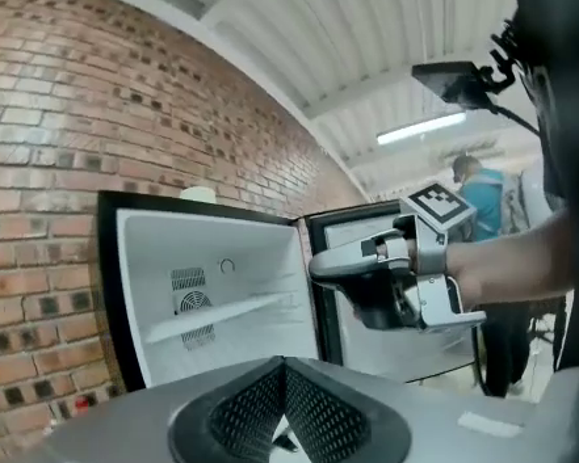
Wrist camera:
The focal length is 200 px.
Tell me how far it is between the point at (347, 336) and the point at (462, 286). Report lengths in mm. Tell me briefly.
That's roughly 325 mm.

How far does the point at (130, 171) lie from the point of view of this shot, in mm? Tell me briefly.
Around 488 mm.

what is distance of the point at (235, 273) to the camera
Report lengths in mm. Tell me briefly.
Roughly 552 mm.

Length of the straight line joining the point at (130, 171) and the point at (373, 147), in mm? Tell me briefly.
Around 3673 mm.

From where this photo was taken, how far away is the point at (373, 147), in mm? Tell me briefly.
The depth is 3327 mm.

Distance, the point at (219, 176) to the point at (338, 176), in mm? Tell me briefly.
2135 mm or so.

